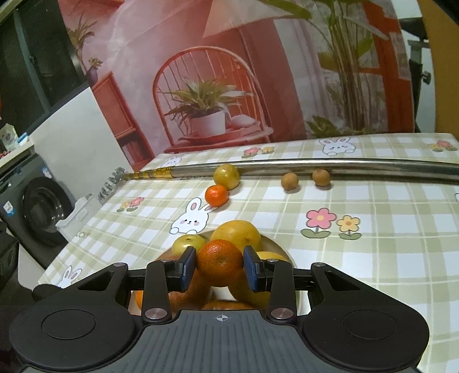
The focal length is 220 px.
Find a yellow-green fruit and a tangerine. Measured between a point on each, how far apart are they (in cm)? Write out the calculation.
Yellow-green fruit: pixel (227, 175), depth ≈ 38.6 cm
Tangerine: pixel (219, 259), depth ≈ 12.7 cm
Difference across the image ≈ 8.3 cm
Depth difference = 38.6 - 12.7 = 25.9 cm
Distance = √(difference across the image² + depth difference²) = √(8.3² + 25.9²) = 27.2 cm
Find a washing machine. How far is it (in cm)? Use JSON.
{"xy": [37, 187], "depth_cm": 111.0}
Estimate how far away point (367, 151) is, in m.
0.352
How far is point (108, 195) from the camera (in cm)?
71.7
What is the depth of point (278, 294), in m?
0.070
